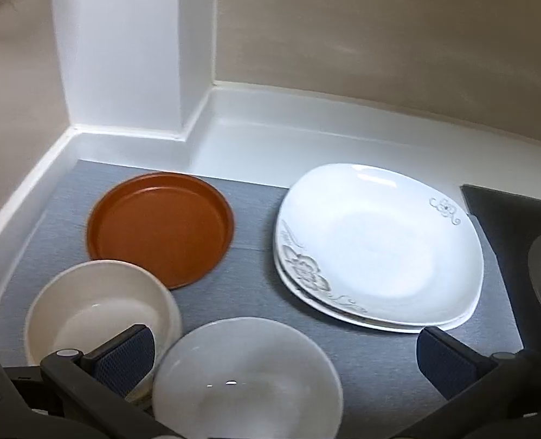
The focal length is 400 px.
* **nearest pick (the black gas hob seen at x=506, y=217, the cream bowl seen at x=100, y=309):** the cream bowl
* **nearest pick (the white kitchen counter seen at x=257, y=130, the spot at x=269, y=310):** the spot at x=269, y=310
* **nearest pick (the shallow white bowl seen at x=246, y=382, the spot at x=394, y=208):** the shallow white bowl seen at x=246, y=382
* **nearest pick (the round brown plate seen at x=160, y=228, the grey mat seen at x=381, y=374):** the grey mat
* **nearest pick (the spot at x=273, y=287, the spot at x=351, y=139):** the spot at x=273, y=287
* **nearest pick (the spot at x=379, y=178, the spot at x=120, y=323):** the spot at x=120, y=323
